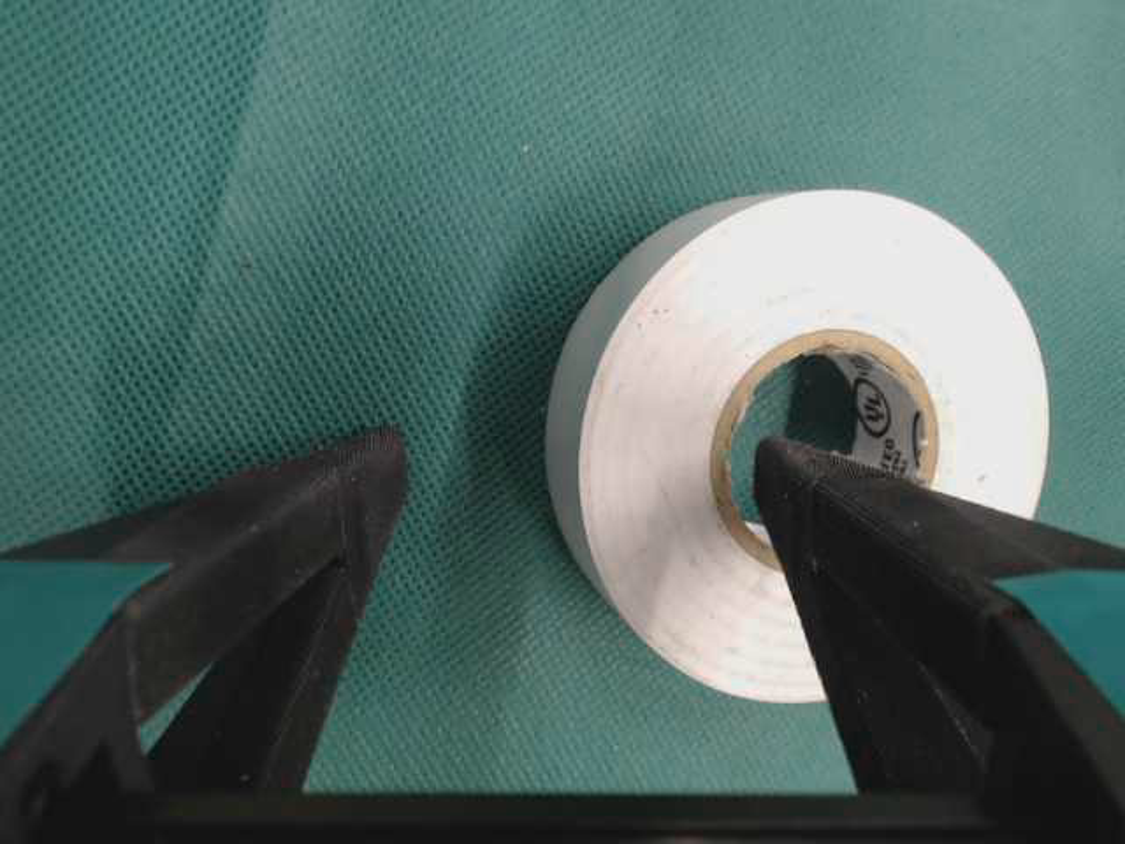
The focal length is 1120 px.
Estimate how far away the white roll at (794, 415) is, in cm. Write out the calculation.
Actual size ≈ 7.3 cm
Edge pixels: (598, 589), (982, 250)
Apparent size = √((982 − 598)² + (589 − 250)²) = 512 px
Distance from the camera = focal length × actual size ÷ apparent size = 1120 × 7.3 ÷ 512 = 16.0 cm
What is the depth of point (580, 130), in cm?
16.0
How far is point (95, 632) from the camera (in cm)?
9.2
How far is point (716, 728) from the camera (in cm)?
18.3
